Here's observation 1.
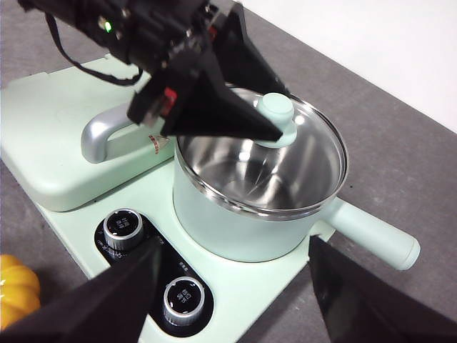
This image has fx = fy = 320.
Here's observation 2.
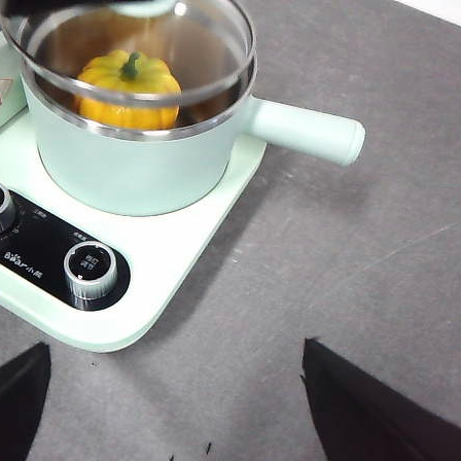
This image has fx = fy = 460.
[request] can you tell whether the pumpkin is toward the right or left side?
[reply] left
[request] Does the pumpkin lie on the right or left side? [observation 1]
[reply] left
